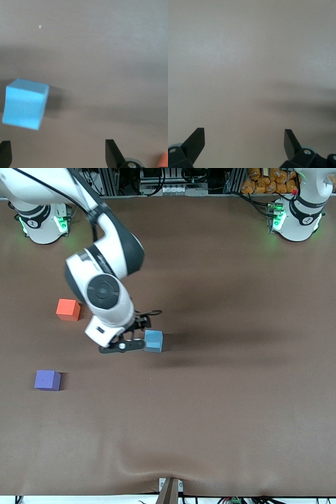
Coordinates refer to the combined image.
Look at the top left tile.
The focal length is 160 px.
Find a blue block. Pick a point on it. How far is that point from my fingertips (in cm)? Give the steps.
Where the fingertips would meet: at (58, 143), depth ≈ 16.4 cm
Blue block: at (24, 104), depth ≈ 23.6 cm
Forward = object depth - fingertip depth = 23.6 - 16.4 = 7.2 cm
Right of the fingertips ≈ -5.5 cm
Down from the fingertips ≈ -3.1 cm
Straight-line distance = √(forward² + right² + down²) = √(7.2² + (-5.5)² + (-3.1)²) = 9.6 cm
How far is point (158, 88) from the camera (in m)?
0.294
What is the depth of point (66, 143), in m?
0.324
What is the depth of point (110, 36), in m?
0.270
